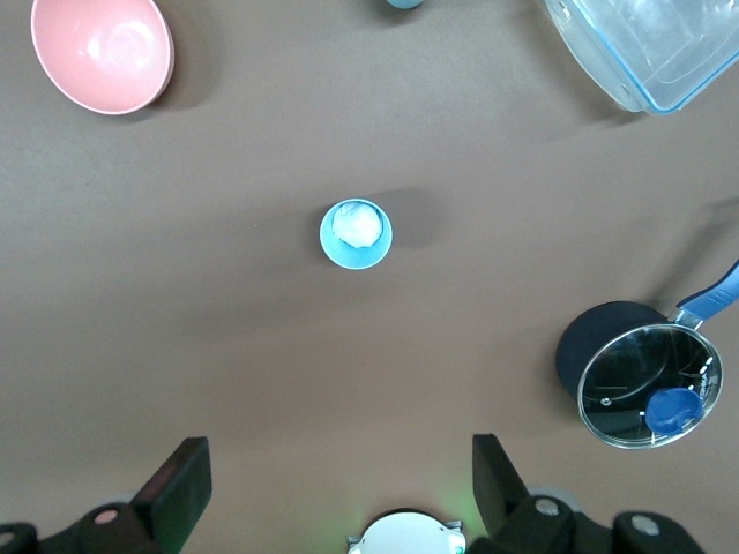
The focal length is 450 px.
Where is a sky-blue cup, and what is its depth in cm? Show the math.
Location: (348, 256)
Opposite edges: (320, 234), (392, 234)
Apparent size = 392 - 320 = 72 px
True size: about 8.5 cm
Depth = focal length * true size / apparent size = 450 * 8.5 / 72 = 53.1 cm
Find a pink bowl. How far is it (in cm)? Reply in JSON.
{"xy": [106, 51], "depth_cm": 48.1}
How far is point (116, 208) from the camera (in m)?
0.547
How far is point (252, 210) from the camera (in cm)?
54.9
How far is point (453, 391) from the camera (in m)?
0.628
